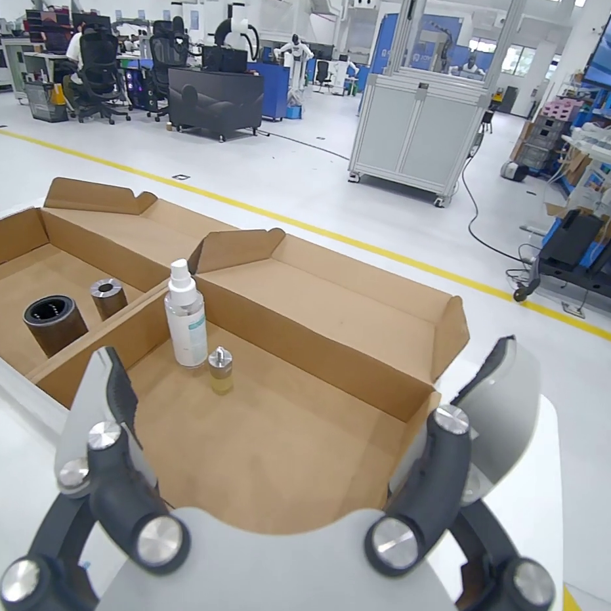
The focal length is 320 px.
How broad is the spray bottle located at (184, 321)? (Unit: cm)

Roughly 4.0 cm

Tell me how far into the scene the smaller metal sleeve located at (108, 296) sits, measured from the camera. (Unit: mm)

Roughly 388 mm

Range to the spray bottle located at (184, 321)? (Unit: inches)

Roughly 13.2 in

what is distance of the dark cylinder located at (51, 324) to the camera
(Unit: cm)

Roughly 31.9 cm

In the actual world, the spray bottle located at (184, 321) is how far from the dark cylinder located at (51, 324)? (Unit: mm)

Roughly 132 mm

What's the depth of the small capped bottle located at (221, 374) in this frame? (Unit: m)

Roughly 0.343 m

